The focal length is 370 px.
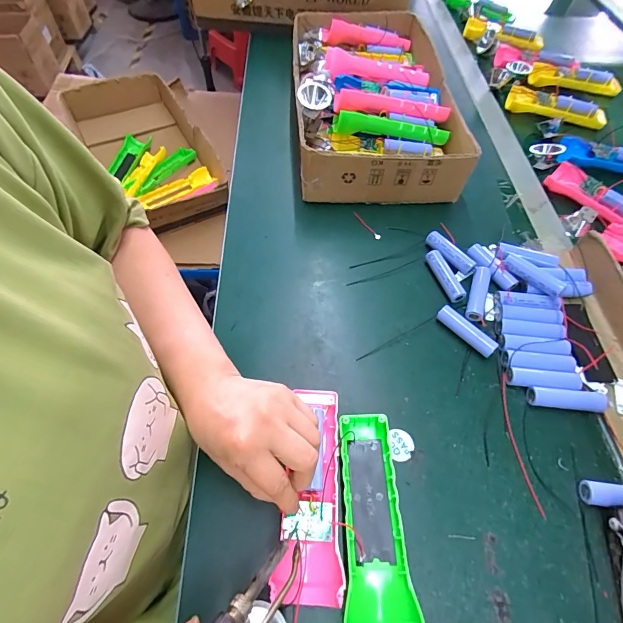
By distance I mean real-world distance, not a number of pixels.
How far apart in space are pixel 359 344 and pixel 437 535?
0.178 meters

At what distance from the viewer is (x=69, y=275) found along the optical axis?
19.7 centimetres

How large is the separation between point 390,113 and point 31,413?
51.9 cm

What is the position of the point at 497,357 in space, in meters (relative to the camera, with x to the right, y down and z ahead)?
(0.190, 0.047, 0.377)

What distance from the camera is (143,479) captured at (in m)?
0.220

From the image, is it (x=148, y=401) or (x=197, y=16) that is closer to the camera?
(x=148, y=401)

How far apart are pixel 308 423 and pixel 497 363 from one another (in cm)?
22.3

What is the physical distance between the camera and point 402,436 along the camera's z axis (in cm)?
33.6

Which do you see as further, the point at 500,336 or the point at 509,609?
the point at 500,336

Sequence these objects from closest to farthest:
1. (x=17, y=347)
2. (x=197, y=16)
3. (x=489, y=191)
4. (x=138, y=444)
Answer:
(x=17, y=347)
(x=138, y=444)
(x=489, y=191)
(x=197, y=16)

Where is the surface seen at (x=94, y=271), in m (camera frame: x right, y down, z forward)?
(-0.127, -0.024, 0.217)

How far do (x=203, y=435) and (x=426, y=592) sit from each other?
204 mm

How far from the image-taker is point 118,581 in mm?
212

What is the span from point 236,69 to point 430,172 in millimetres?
1988

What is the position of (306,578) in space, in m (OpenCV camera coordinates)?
(-0.003, 0.200, 0.276)

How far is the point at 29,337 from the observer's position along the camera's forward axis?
0.535 feet

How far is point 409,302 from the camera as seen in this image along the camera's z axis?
0.414m

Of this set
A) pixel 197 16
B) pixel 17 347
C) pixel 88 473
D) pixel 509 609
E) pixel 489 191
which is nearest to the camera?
pixel 17 347

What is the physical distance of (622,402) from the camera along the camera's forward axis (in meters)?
0.347

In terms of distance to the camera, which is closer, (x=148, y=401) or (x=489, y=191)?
(x=148, y=401)

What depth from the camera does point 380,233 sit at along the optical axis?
0.469 meters

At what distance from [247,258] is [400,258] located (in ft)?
0.602

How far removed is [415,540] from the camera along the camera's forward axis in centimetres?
29.5
